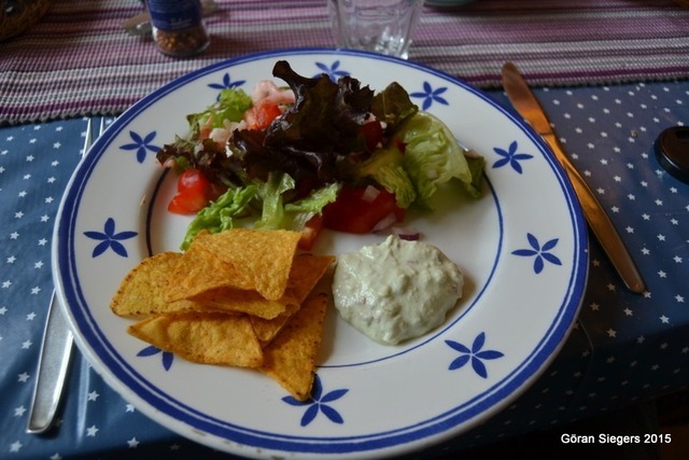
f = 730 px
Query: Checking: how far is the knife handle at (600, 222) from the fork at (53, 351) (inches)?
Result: 11.7
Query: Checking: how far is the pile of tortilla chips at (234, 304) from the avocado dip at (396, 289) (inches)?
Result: 3.2
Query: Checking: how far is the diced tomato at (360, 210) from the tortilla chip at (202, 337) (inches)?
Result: 4.7
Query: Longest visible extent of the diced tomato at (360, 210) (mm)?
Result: 44
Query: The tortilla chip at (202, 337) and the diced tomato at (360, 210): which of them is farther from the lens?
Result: diced tomato
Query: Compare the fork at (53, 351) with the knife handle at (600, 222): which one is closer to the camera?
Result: fork
